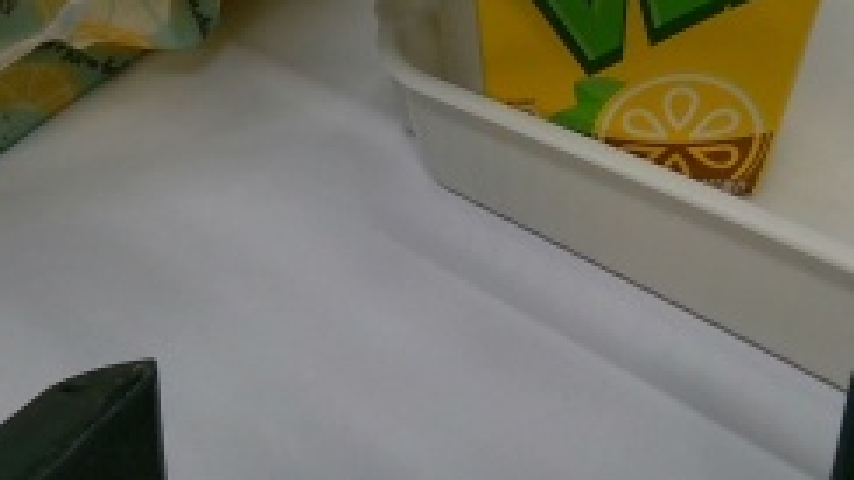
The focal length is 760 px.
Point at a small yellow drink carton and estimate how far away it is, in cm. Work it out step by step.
Location: (645, 12)
Endpoints: (484, 56), (799, 56)
Apparent size = 799 − 484 = 315 px
Real size ≈ 6.3 cm
Depth = focal length × real size / apparent size = 760 × 6.3 / 315 = 15.2 cm
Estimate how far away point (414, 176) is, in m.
0.20
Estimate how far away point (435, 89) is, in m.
0.17
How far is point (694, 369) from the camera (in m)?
0.16
